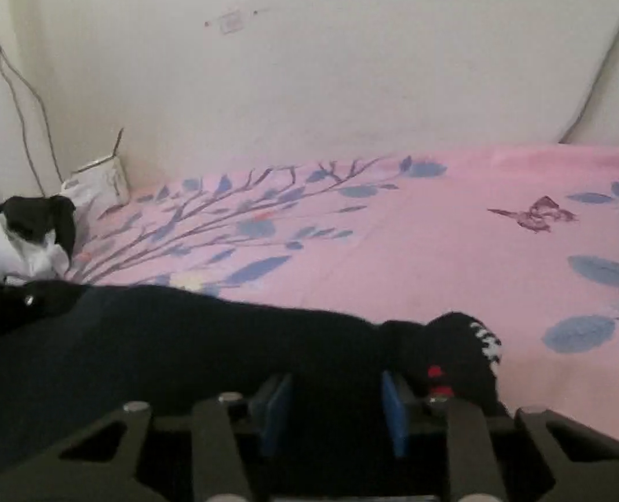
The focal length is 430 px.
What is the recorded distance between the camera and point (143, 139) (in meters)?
0.631

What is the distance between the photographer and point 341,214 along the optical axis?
37.9 centimetres

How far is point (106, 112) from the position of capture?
0.637 meters

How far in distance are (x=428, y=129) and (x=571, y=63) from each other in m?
0.168

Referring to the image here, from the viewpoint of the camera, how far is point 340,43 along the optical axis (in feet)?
1.401

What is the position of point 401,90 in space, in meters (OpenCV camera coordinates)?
(0.093, -0.170, 0.426)

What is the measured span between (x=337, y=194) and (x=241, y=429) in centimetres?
35.7

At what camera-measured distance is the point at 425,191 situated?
1.228 feet

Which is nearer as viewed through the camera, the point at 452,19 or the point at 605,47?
the point at 605,47

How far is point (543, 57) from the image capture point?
336 mm

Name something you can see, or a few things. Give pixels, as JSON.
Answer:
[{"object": "black garment", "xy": [167, 355]}]

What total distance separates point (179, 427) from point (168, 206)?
20.59 inches

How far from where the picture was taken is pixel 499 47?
1.157 ft

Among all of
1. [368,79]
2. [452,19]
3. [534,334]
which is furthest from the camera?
[368,79]

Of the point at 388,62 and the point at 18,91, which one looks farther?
the point at 18,91

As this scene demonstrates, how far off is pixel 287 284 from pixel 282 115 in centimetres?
28.0

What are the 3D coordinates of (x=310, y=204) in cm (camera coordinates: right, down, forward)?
(0.1, -4.6, 42.0)

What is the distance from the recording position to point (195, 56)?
51.5cm
